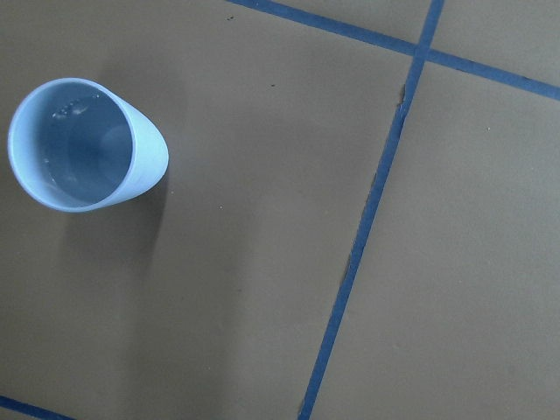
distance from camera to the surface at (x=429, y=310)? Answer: Roughly 0.346 m
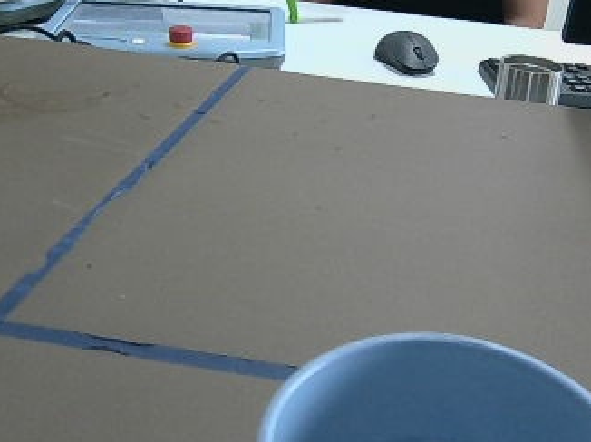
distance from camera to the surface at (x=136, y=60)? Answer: Roughly 0.727 m
